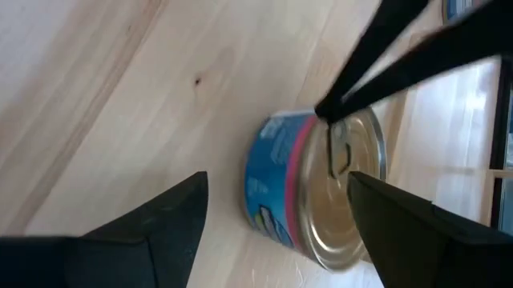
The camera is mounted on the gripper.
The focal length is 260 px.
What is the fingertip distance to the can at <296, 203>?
1.0 centimetres from the fingertips.
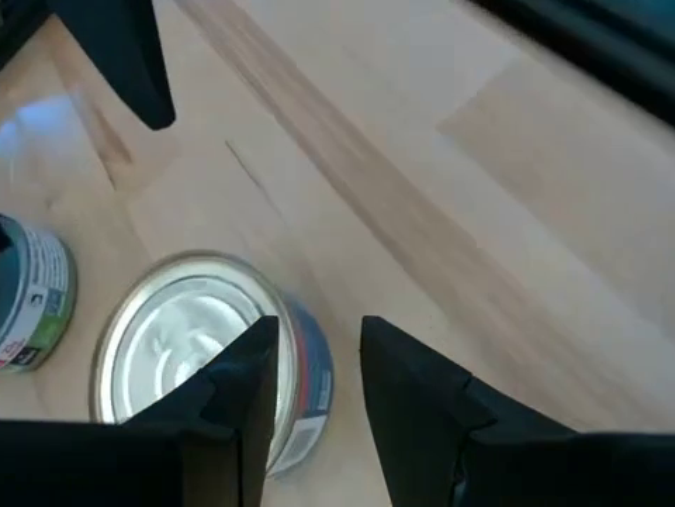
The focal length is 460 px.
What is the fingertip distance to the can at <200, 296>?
6.5 centimetres from the fingertips.
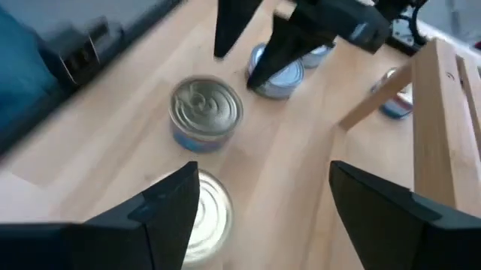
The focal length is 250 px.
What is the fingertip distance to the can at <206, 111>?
17.4 centimetres from the fingertips.
